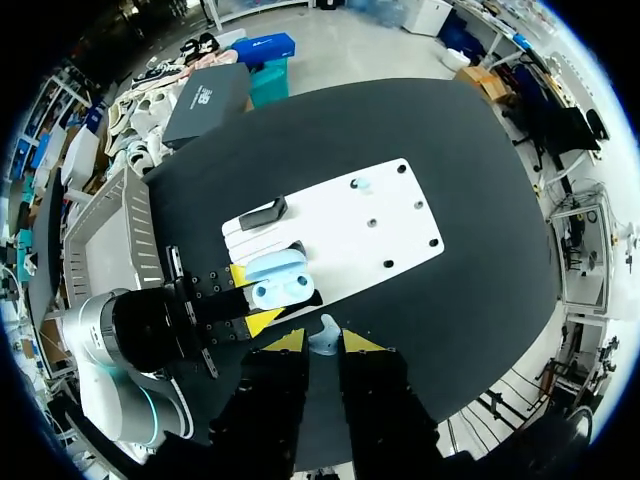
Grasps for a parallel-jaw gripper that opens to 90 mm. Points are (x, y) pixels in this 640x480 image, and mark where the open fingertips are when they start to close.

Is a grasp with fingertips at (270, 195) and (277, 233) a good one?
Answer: Yes

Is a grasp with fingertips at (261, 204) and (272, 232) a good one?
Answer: Yes

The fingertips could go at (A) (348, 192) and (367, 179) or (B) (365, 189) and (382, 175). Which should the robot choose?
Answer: A

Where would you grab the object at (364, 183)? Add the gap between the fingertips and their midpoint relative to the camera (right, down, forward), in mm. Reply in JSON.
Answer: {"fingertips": [[343, 197], [371, 175]], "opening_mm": 54, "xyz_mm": [47, -91, 281]}

